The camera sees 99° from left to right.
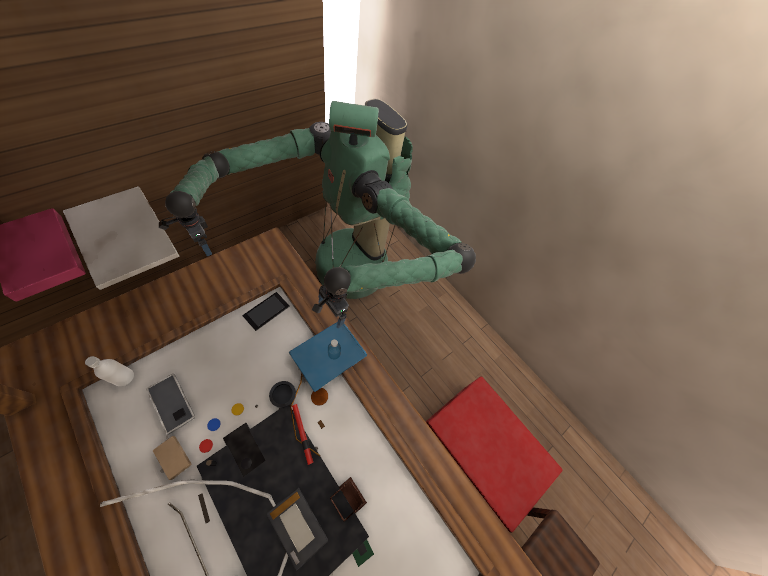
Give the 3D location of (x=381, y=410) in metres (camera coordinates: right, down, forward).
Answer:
(-0.010, 0.479, 1.276)

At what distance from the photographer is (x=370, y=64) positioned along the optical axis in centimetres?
211.0

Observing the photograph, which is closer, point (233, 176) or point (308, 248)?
point (233, 176)

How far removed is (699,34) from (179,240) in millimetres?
2585

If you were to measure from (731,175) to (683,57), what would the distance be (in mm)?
401

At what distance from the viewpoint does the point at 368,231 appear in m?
2.126

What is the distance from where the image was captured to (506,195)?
1.765 metres

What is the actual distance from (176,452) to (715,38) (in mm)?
2108

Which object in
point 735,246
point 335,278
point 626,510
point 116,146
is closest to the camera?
point 335,278

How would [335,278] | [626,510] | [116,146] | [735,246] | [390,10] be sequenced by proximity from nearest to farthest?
[335,278]
[735,246]
[116,146]
[390,10]
[626,510]

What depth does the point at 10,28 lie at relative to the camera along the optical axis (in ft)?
3.573

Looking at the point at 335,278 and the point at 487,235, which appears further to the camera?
the point at 487,235

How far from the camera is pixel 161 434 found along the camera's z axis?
115.9cm

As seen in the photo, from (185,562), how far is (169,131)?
5.871 ft

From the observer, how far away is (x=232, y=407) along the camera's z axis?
1.227 meters

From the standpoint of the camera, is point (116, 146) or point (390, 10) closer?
point (116, 146)

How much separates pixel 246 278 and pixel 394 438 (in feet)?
3.163

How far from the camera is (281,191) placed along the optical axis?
2.367 metres

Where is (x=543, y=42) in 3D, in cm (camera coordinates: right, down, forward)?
(62.7, -96.6, 128.4)

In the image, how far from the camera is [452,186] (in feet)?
6.735

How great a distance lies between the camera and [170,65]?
1428 millimetres

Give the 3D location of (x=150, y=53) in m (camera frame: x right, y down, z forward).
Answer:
(-0.971, -0.975, 1.357)

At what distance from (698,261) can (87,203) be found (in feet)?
8.703
